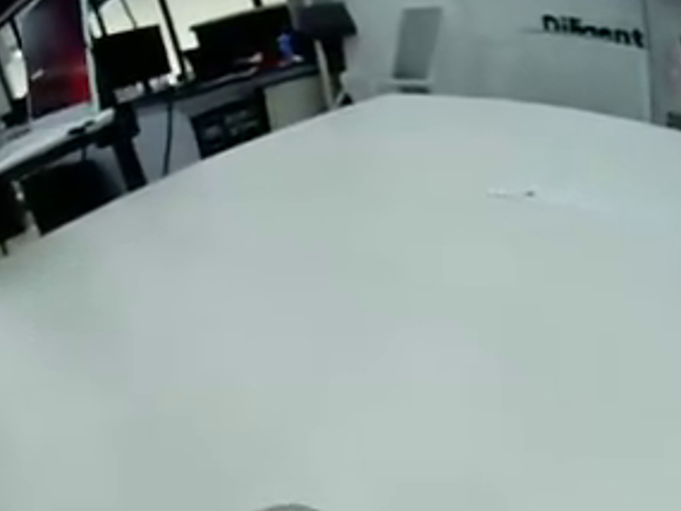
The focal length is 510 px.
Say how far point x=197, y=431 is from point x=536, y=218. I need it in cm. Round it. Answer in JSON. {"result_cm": 34}
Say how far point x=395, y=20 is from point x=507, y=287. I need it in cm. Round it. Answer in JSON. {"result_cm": 215}
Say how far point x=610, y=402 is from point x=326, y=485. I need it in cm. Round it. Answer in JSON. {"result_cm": 15}
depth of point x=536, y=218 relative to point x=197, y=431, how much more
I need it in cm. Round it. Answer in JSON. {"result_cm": 21}
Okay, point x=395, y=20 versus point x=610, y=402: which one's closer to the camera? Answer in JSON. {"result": "point x=610, y=402"}
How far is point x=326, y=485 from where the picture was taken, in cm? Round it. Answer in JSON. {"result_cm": 19}
